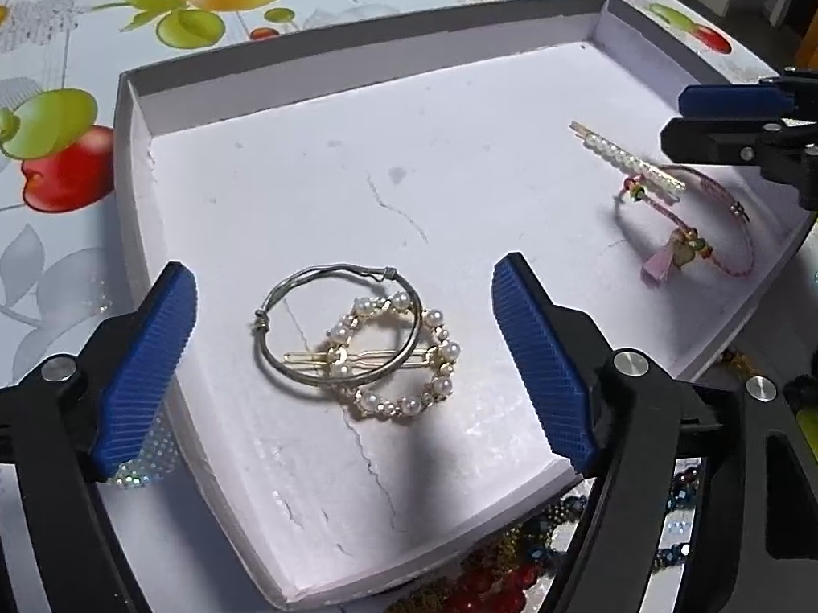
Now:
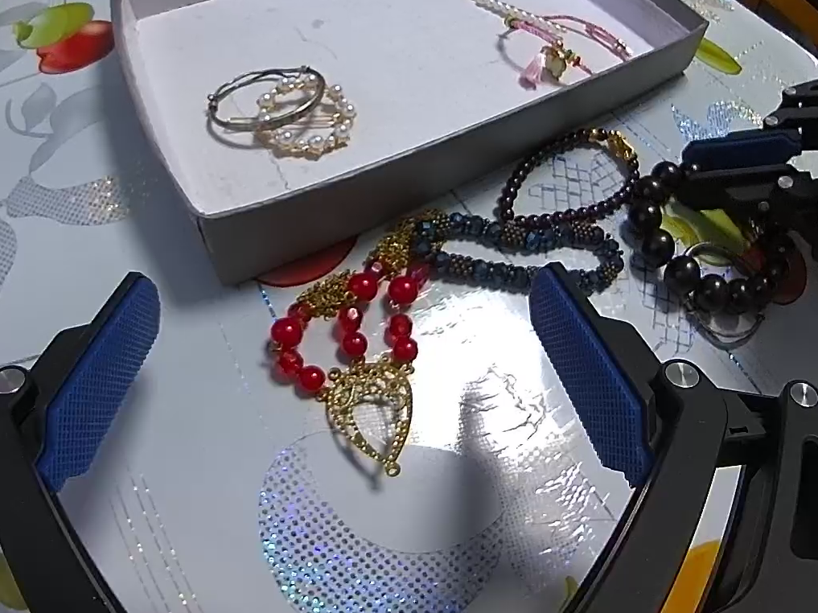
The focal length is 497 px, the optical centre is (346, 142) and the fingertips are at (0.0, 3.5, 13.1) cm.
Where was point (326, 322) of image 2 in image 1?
out of view
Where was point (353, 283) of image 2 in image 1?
[453, 596]
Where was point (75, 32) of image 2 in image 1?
[71, 142]
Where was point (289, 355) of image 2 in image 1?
out of view
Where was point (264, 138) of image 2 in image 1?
[338, 393]
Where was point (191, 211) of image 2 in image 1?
[264, 585]
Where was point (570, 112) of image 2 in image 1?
[713, 341]
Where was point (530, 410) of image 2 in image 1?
out of view
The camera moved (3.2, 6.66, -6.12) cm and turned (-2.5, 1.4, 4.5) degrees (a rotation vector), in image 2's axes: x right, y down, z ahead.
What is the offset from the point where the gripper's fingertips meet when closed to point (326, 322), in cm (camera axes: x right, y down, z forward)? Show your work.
In image 1: out of view, so can't triangulate
Estimated depth ≈ 14.5 cm
Right of the camera ≈ -0.6 cm
Down from the camera ≈ 5.5 cm
Offset = (right, down, depth) − fingertips = (-0.6, 5.5, 14.5) − (0.0, 3.5, 13.1) = (-0.6, 2.0, 1.4) cm
Between the fingers? no
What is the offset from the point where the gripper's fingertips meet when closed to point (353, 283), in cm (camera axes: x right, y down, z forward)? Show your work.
In image 1: (453, 596)
Lens distortion: too large to triangulate
Estimated depth ≈ 14.8 cm
Right of the camera = (x − centre x) × depth ÷ focal length = (353 − 346) × 14.8 ÷ 497 = 0.2 cm
Down from the camera = (y − centre y) × depth ÷ focal length = (283 − 142) × 14.8 ÷ 497 = 4.2 cm
Offset = (right, down, depth) − fingertips = (0.2, 4.2, 14.8) − (0.0, 3.5, 13.1) = (0.2, 0.7, 1.7) cm
Between the fingers? maybe
